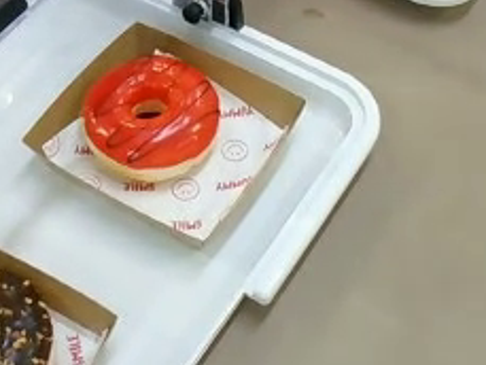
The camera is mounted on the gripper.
How wide must the gripper open to fit around the red-glazed donut located at 151,111?
Options: 3.5 inches | 1.6 inches
3.5 inches
So how far away from us is the red-glazed donut located at 151,111 in this picture?
Options: 12.2 inches | 19.8 inches
19.8 inches
